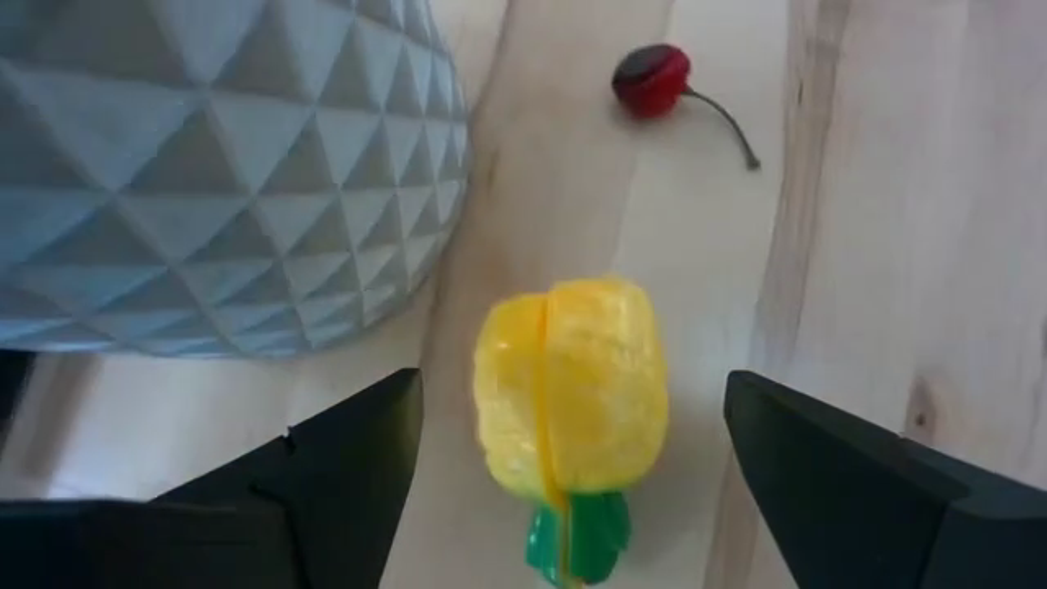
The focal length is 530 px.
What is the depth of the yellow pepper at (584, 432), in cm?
12.4
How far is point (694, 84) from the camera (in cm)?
16.8
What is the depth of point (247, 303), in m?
0.106
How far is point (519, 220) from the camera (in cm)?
16.8
